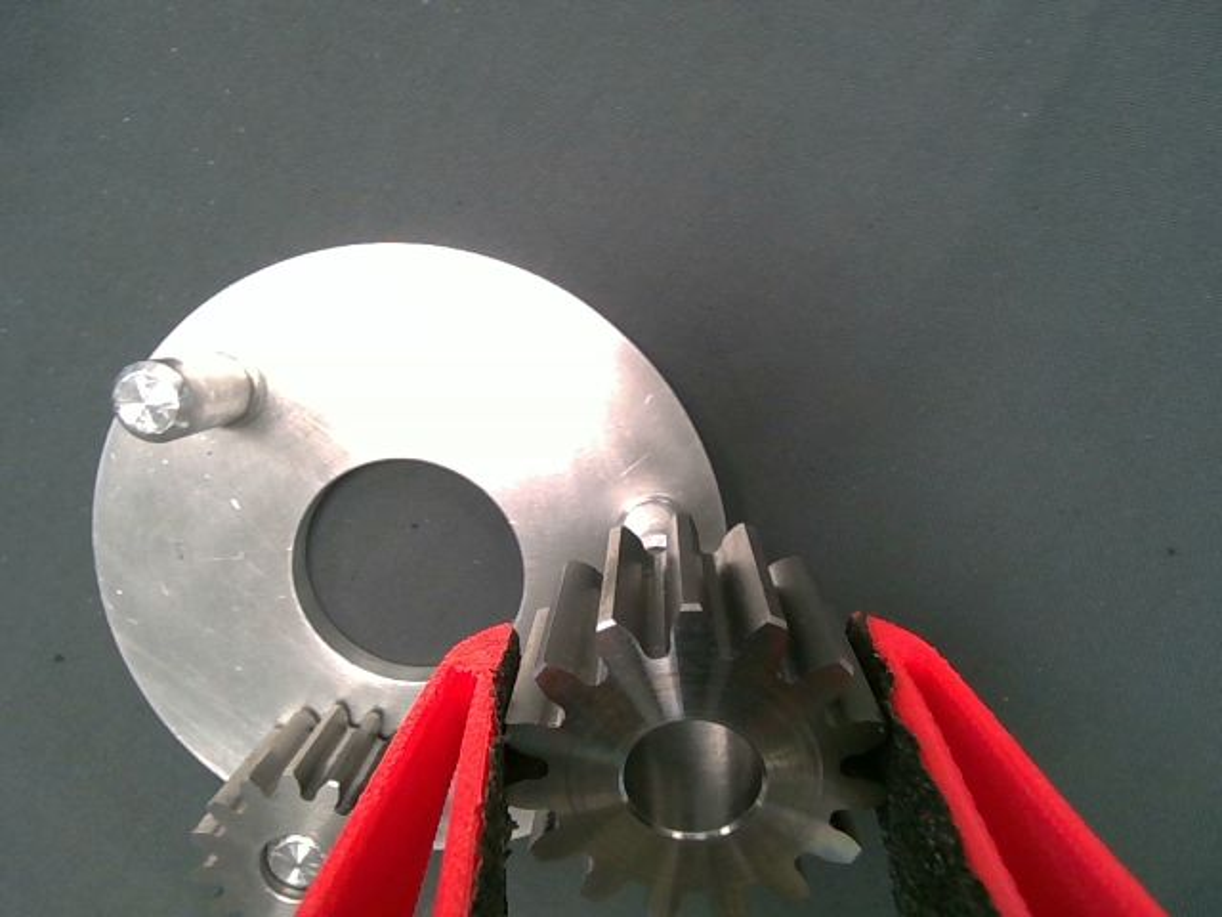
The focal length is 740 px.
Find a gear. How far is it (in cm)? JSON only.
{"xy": [701, 673], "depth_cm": 7.7}
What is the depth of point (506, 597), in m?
0.16
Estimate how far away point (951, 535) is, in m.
0.16
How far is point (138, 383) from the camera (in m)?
0.12
